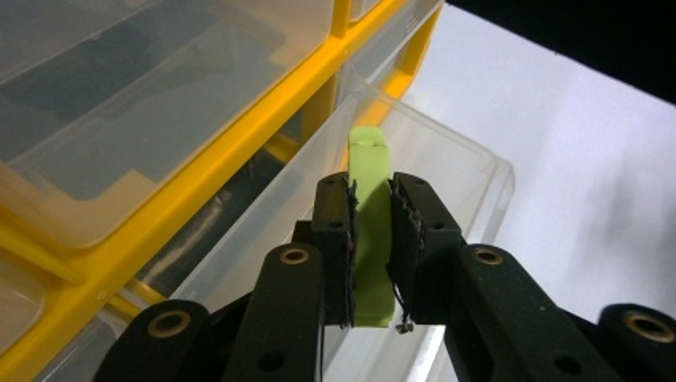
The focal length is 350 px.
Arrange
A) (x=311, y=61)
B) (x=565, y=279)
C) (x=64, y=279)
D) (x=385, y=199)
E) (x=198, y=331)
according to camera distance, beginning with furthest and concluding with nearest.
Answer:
(x=565, y=279) > (x=311, y=61) > (x=385, y=199) > (x=64, y=279) > (x=198, y=331)

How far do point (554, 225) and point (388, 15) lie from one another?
19.7cm

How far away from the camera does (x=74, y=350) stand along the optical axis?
0.09 metres

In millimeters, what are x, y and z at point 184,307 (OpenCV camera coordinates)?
(-27, 21, 60)

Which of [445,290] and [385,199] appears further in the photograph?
[385,199]

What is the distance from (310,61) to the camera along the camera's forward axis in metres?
0.13

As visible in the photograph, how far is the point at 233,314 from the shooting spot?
0.07m

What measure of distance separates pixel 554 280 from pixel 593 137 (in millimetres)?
158

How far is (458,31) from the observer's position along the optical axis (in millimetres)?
363

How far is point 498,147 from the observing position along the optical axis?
0.29m

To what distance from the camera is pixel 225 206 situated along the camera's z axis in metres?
0.22

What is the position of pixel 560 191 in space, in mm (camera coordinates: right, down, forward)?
(177, 1, 271)

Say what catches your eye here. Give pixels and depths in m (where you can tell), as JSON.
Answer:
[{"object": "clear drawer", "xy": [469, 171]}, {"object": "green clip", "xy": [370, 231], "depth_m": 0.095}]

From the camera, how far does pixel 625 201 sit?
10.84 inches

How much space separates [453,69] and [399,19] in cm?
17.4

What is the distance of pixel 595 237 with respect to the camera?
0.833 ft

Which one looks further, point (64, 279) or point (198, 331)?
point (64, 279)

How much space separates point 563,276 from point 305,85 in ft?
0.72
